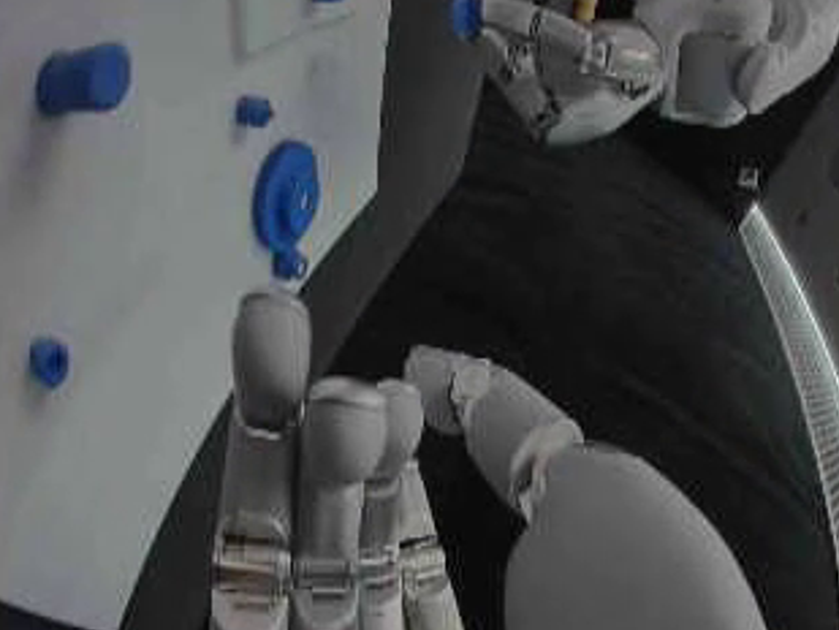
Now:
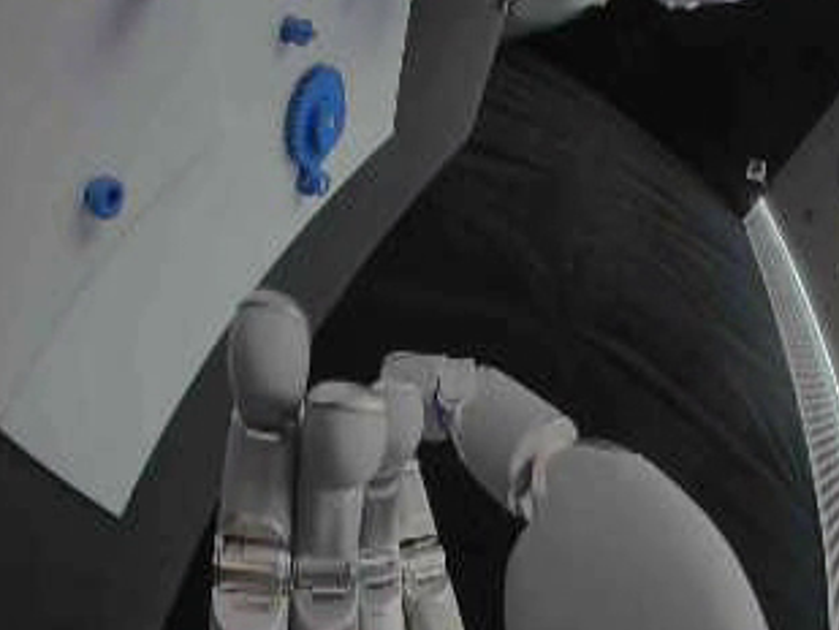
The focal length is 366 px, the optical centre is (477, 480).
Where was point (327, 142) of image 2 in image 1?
[301, 223]
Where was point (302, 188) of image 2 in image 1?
[278, 274]
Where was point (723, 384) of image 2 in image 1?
[727, 400]
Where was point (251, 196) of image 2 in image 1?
[222, 296]
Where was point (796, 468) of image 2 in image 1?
[804, 476]
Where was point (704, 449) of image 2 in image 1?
[711, 470]
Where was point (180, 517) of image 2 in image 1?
[179, 616]
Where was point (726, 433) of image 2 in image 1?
[732, 450]
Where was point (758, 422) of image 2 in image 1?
[764, 434]
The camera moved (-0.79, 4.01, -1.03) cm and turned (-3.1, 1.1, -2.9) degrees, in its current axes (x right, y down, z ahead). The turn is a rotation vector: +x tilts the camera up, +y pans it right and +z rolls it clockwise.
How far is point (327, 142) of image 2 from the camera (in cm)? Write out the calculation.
Same point in image 1: (301, 223)
Lens distortion: too large to triangulate
Estimated depth ≈ 20.8 cm
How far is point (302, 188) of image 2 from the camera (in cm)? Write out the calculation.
Same point in image 1: (278, 274)
Lens distortion: too large to triangulate
Estimated depth ≈ 23.0 cm
